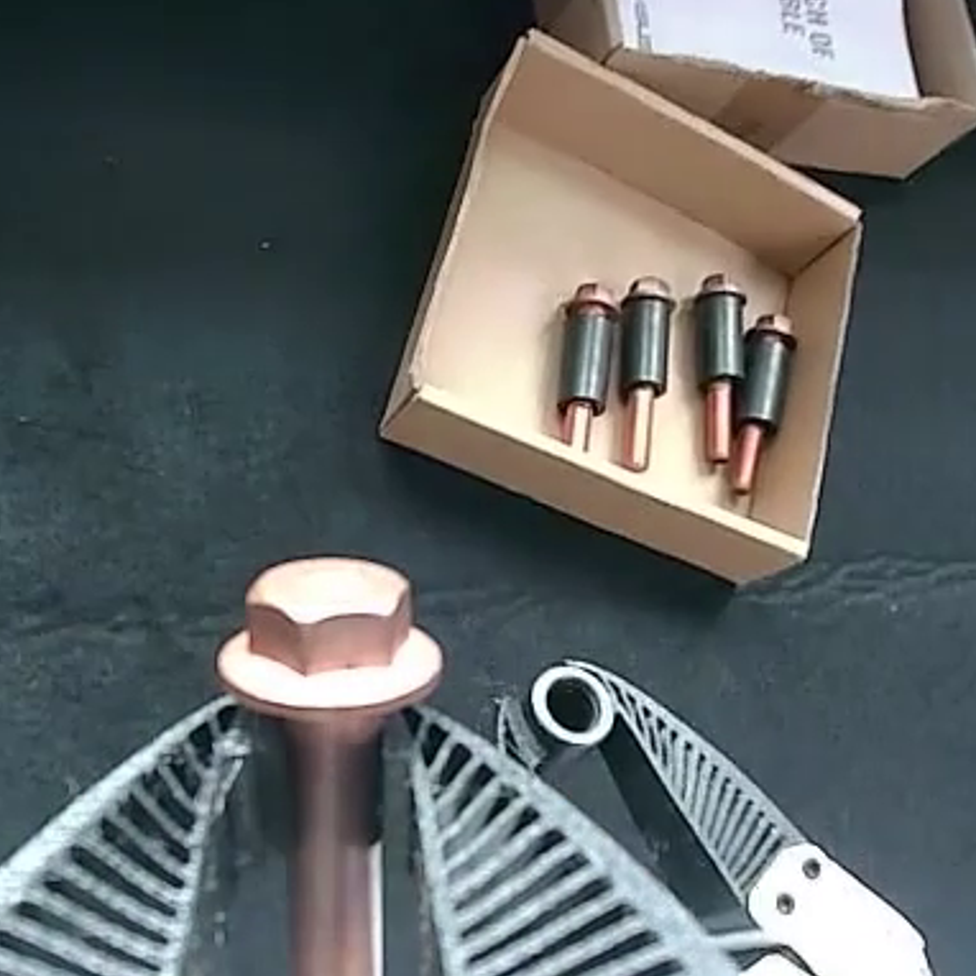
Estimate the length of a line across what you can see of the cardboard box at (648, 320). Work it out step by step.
Actual span ≈ 15.8 cm
Opposite edges: (570, 512), (725, 133)
Span in the image = sqrt((725 - 570)^2 + (512 - 133)^2) = 409 px
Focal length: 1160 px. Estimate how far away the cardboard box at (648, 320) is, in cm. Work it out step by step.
Depth = focal length * actual span / span in the image = 1160 * 15.8 / 409 = 44.8 cm
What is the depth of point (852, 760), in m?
0.438
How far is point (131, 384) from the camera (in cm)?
37.0
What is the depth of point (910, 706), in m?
0.455
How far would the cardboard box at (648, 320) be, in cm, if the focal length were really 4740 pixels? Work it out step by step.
Depth = focal length * actual span / span in the image = 4740 * 15.8 / 409 = 183.1 cm
